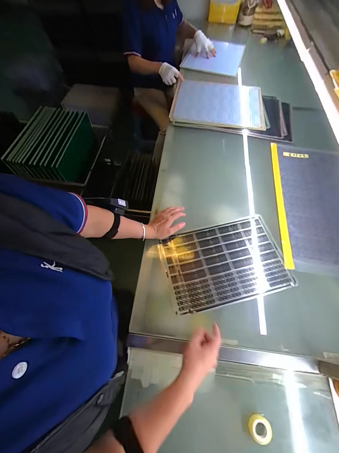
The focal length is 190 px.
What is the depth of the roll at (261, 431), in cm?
40.1
